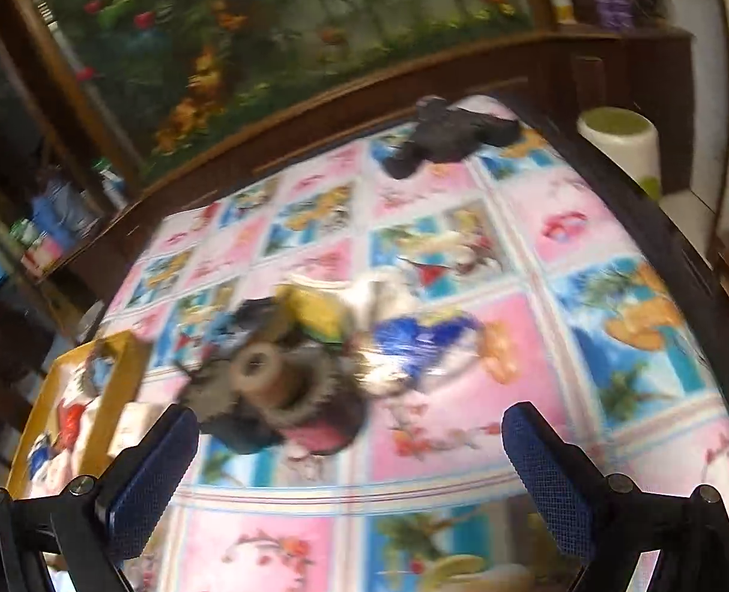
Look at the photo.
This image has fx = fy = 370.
Q: Quick one: depth of the spot at (560,125)? Round it.
A: 41 centimeters.
Q: Which of the spot at (439,54) and the spot at (395,159) is at the front, depth-wise?
A: The spot at (395,159).
Q: What is the depth value of the spot at (270,310)? Round it.
A: 28 centimeters.
Q: Is it the case that the spot at (328,199) is closer to the camera than the spot at (294,143)?
A: Yes.
Q: What distance is the spot at (492,359) from the camera at? Round it.
A: 24 centimeters.
Q: I need the actual distance from the spot at (328,199) to the spot at (439,54), not the on-screen one. Round it.
A: 93 centimeters.
